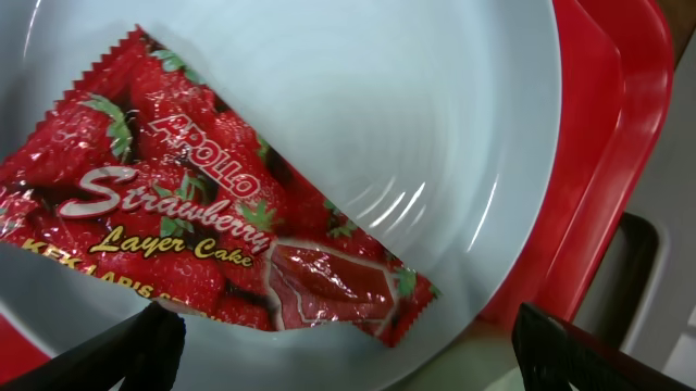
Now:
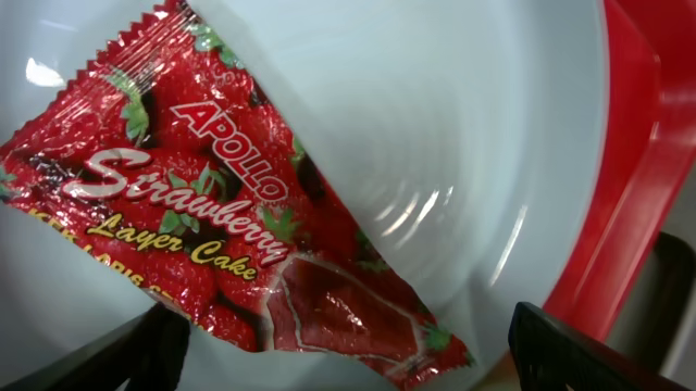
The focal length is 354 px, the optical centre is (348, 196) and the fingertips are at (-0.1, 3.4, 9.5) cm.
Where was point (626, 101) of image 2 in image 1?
[591, 93]
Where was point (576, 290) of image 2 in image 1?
[550, 266]
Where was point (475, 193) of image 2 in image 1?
[450, 177]
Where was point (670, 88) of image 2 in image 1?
[631, 80]
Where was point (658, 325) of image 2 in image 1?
[625, 296]
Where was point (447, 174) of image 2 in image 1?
[423, 159]
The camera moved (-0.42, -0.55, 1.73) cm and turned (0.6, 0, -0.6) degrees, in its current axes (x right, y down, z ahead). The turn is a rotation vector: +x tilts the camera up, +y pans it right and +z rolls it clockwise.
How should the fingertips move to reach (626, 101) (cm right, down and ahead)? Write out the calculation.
Match in image 1: (591, 93)
Lens distortion: small
Without the rotation = (591, 93) rotated by (-0.6, 0, 0.6) degrees = (591, 100)
Parallax in x = 591 - 626 = -35 px
Pixels from centre = 591 - 348 = 243 px
Depth = (focal length * move right - pixels from centre * move ahead) / parallax = (354 * (-0.42) - 243 * 1.73) / (-35) = (-148.68 - 420.39) / (-35) = -569.07 / (-35) = 16.3 cm
Right of the camera ~ 13.0 cm
Down from the camera ~ -4.4 cm
Offset = (right, down, depth) - fingertips = (13.0, -4.4, 16.3) - (-0.1, 3.4, 9.5) = (13.1, -7.8, 6.8) cm
Would closing now pinch that exact spot? no
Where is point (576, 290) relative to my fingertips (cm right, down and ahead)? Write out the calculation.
Match in image 1: (550, 266)
Lens distortion: small
Without the rotation = (550, 266) rotated by (-0.6, 0, 0.6) degrees = (550, 272)
Parallax in x = 550 - 576 = -26 px
Pixels from centre = 550 - 348 = 202 px
Depth = (focal length * move right - pixels from centre * move ahead) / parallax = (354 * (-0.42) - 202 * 1.73) / (-26) = (-148.68 - 349.46) / (-26) = -498.14 / (-26) = 19.2 cm
Right of the camera ~ 12.5 cm
Down from the camera ~ 5.2 cm
Offset = (right, down, depth) - fingertips = (12.5, 5.2, 19.2) - (-0.1, 3.4, 9.5) = (12.6, 1.8, 9.7) cm
Would closing now pinch that exact spot? no
